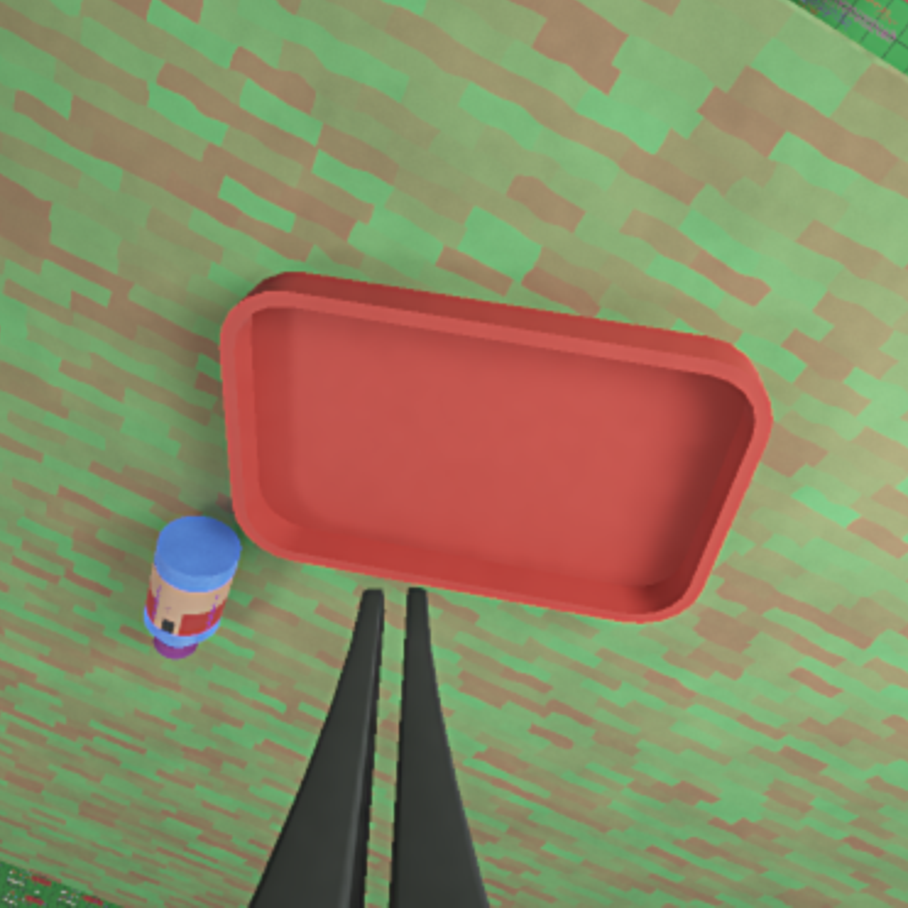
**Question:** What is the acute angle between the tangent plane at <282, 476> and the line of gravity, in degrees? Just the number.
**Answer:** 90

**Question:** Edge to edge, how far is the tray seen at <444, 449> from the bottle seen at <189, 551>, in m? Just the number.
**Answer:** 0.02

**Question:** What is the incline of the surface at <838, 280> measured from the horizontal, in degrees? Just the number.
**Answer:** 0

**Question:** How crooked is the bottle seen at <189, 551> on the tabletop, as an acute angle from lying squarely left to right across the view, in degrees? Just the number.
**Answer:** 68

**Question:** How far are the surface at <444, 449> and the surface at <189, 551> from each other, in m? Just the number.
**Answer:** 0.17

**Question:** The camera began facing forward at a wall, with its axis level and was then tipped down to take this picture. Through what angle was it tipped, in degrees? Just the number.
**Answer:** 54

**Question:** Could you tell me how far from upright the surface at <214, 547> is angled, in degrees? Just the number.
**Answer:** 0

